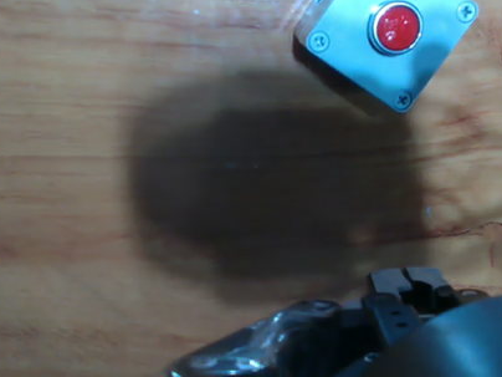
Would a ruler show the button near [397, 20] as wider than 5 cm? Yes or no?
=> no
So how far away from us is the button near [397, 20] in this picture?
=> roughly 0.304 m
